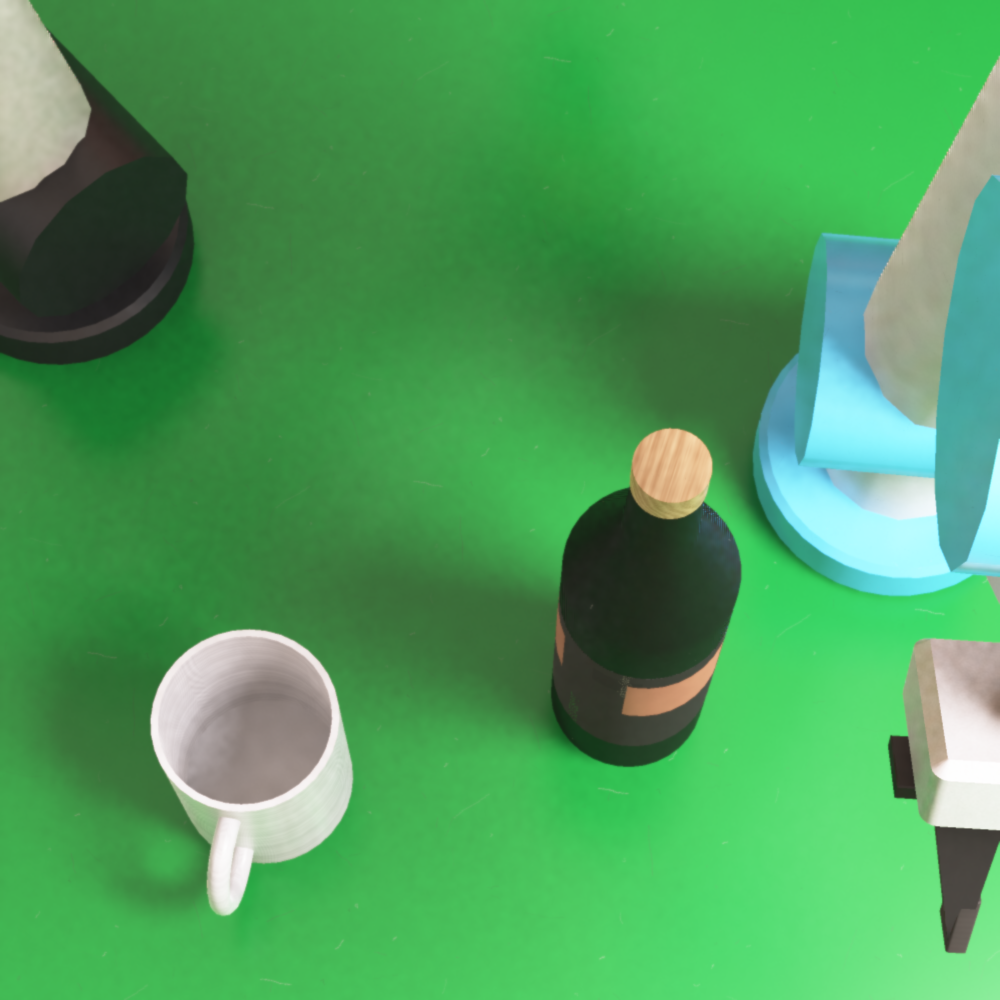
farther one between the mug at pixel (252,750) and the bottle at pixel (644,607): the mug
depth reading for the point at (294,844): 1068 millimeters
3D dist the mug at pixel (252,750) to the bottle at pixel (644,607): 275 millimeters
direct distance the point at (92,101)–the point at (728,655): 416 millimeters
measured depth of the point at (341,753): 1032 millimeters
the point at (344,91) to the point at (784,710) straight line: 423 millimeters
camera range to the point at (728,655): 1130 millimeters
straight-line distance the point at (341,753) to the point at (326,884): 89 millimeters
